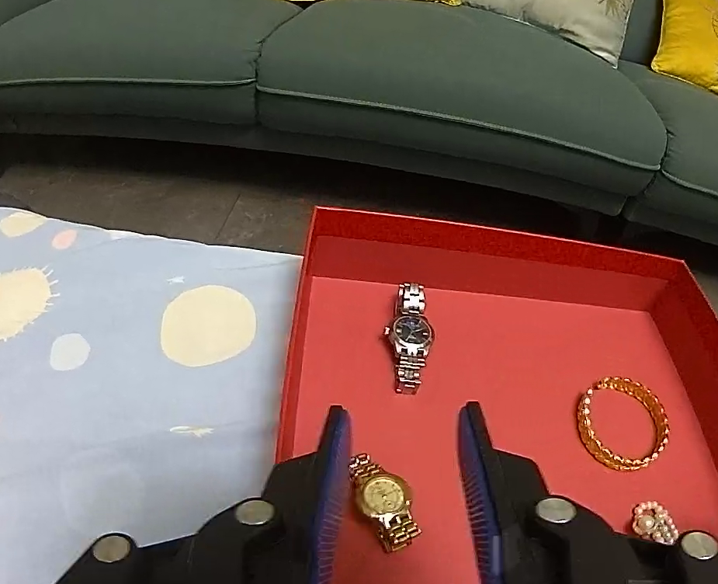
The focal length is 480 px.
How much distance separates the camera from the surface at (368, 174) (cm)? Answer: 109.2 centimetres
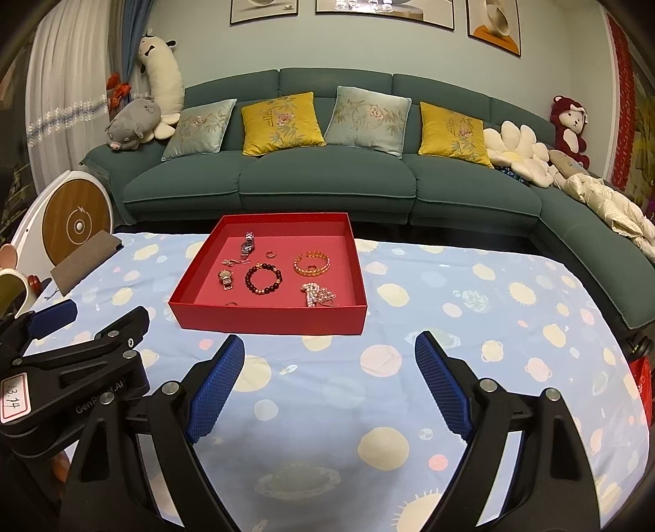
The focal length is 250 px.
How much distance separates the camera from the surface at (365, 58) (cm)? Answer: 119.4 centimetres
